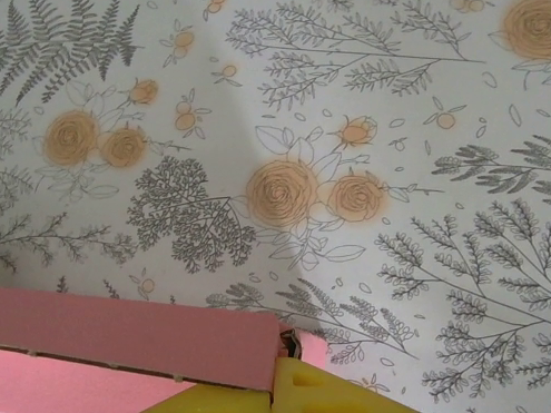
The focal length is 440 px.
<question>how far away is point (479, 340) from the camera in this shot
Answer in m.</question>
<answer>0.205 meters</answer>
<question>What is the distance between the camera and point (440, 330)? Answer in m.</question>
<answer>0.210 meters</answer>
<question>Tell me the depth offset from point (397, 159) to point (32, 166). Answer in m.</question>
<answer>0.043 meters</answer>
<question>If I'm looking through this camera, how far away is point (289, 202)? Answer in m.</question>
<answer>0.243 meters</answer>
